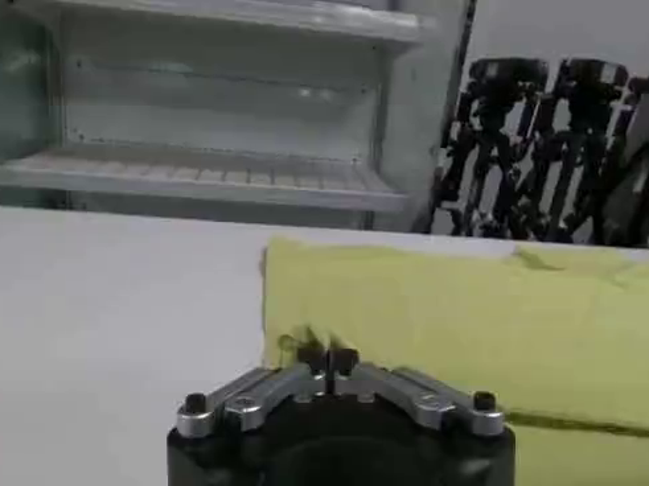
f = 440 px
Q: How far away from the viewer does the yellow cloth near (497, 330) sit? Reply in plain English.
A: Seen from the camera, the yellow cloth near (497, 330) lies at a depth of 344 millimetres.
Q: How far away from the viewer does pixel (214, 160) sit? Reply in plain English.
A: Seen from the camera, pixel (214, 160) lies at a depth of 1134 millimetres.
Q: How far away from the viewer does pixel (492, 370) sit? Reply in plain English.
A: Seen from the camera, pixel (492, 370) lies at a depth of 294 millimetres.
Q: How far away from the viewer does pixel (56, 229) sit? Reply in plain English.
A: Seen from the camera, pixel (56, 229) lies at a depth of 431 millimetres.
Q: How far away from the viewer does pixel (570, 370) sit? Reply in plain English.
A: Seen from the camera, pixel (570, 370) lies at a depth of 305 millimetres.
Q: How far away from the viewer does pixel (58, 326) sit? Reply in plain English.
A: Seen from the camera, pixel (58, 326) lies at a depth of 280 millimetres.
